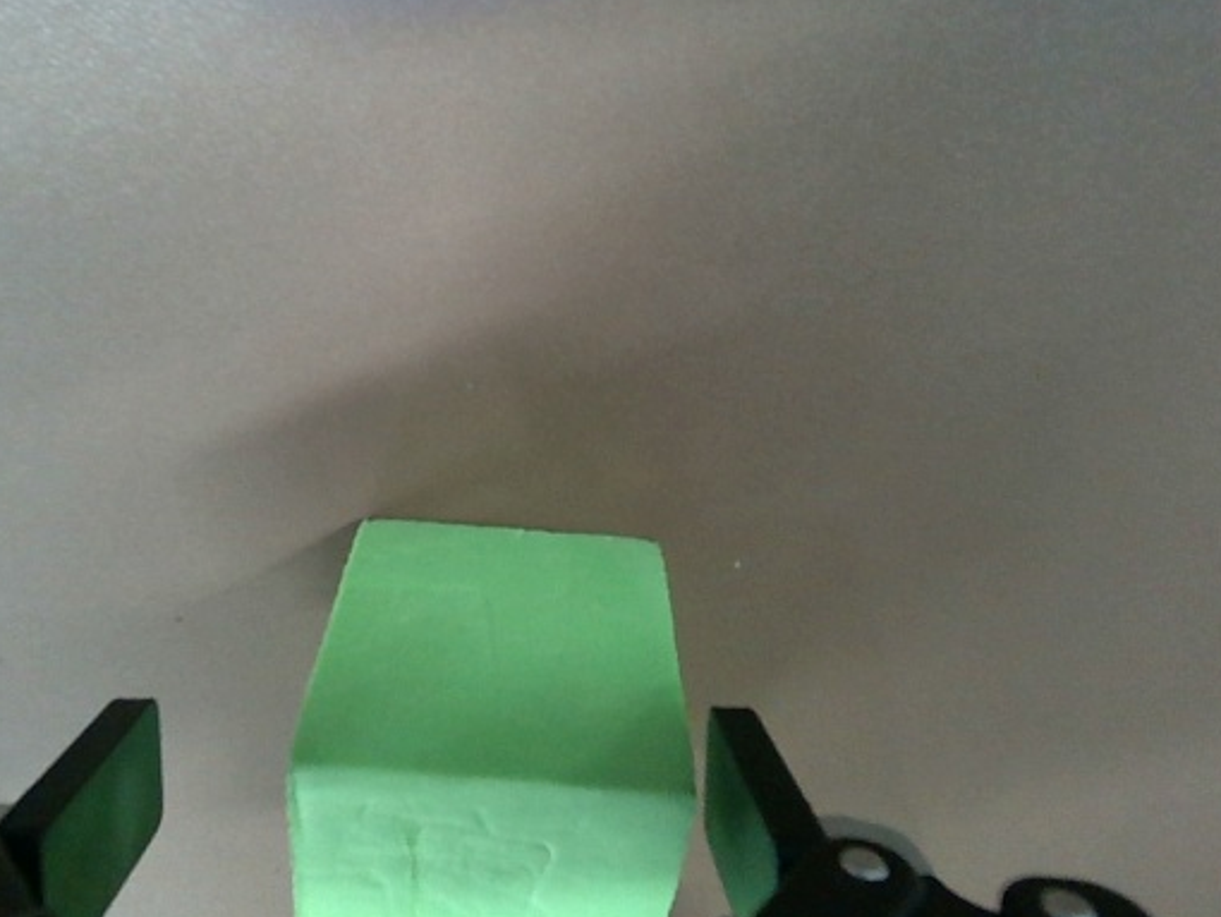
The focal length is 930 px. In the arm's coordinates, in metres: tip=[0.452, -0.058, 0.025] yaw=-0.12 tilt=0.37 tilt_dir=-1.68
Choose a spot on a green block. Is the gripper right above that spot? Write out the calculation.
Green block: pixel (494, 764)
Spot straight below the gripper: (435, 753)
Gap right in the image ≈ 0.010 m
Gap up in the image ≈ 0.031 m
Image right, in the arm's axes = (cos(yaw), sin(yaw)) = (cos(-0.12), sin(-0.12)) = (0.993, -0.120)
Image up, in the arm's axes = (-sin(yaw), cos(yaw)) = (0.120, 0.993)
Move = gap right × image right + gap up × image up = 0.010 × (0.993, -0.120) + 0.031 × (0.120, 0.993) = (0.014, 0.030) m
Target = tip + move = (0.452, -0.058) + (0.014, 0.030) = (0.466, -0.028) m
Distance to move = √(0.014² + 0.030²) = 0.033 m
Lined up (within 0.02 m)? 0.033 ≥ 0.02, so no
